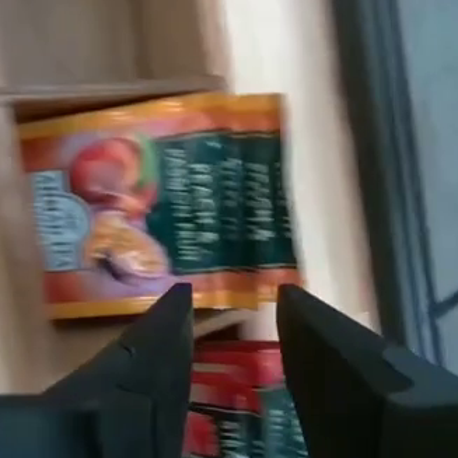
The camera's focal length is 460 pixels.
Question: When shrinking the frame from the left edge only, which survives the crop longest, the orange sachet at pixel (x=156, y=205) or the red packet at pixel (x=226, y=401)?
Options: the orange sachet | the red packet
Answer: the red packet

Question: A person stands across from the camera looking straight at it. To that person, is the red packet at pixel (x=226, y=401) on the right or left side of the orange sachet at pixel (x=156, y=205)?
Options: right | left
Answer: left

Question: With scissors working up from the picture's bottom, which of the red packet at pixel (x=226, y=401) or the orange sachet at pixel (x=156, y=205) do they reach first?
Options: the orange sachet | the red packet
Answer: the red packet

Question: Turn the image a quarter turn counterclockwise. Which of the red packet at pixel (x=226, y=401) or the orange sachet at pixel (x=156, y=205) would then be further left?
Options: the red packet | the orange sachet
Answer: the orange sachet

